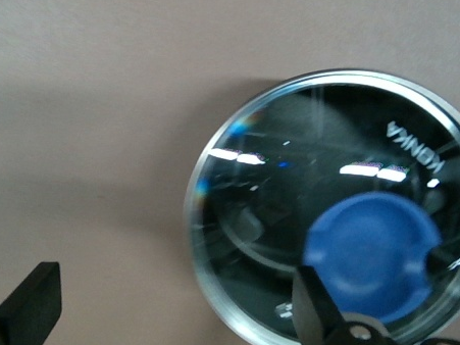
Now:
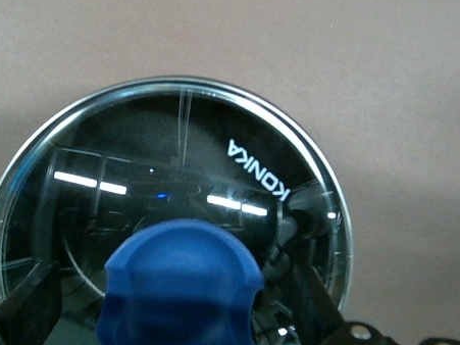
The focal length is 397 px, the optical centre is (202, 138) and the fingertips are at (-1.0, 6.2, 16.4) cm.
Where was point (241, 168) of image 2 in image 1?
[397, 147]
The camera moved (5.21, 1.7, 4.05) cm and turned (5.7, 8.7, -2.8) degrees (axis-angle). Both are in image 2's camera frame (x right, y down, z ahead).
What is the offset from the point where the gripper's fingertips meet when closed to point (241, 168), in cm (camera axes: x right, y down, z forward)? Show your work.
Same point in image 1: (397, 147)
Lens distortion: small
Without the rotation = (397, 147) rotated by (-5.7, -8.7, 2.8) degrees = (327, 193)
Shift in x = 327 − 241 = 86 px
Pixels from centre = 327 − 202 = 125 px
Depth = (focal length × move right − pixels from centre × move ahead) / shift = (397 × 5.21 − 125 × 4.05) / 86 = (2068.37 − 506.25) / 86 = 1562.12 / 86 = 18.2 cm
Right of the camera = (x − centre x) × depth / focal length = (241 − 202) × 18.2 / 397 = 1.8 cm
Down from the camera = (y − centre y) × depth / focal length = (168 − 138) × 18.2 / 397 = 1.4 cm
Offset = (right, down, depth) − fingertips = (1.8, 1.4, 18.2) − (-1.0, 6.2, 16.4) = (2.8, -4.8, 1.8) cm
Between the fingers? no
